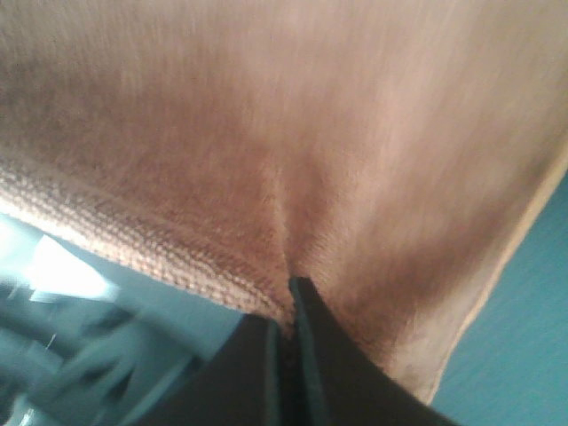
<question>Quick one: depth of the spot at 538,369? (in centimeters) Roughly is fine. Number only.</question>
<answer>23</answer>
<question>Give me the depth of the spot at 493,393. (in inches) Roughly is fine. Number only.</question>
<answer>9</answer>
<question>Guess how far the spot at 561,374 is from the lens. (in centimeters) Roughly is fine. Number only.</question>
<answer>22</answer>
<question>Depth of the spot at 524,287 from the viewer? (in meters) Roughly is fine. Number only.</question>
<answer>0.21</answer>
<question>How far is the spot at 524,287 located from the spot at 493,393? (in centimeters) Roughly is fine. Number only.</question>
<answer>7</answer>
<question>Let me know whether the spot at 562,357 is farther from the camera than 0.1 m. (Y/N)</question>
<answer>Y</answer>
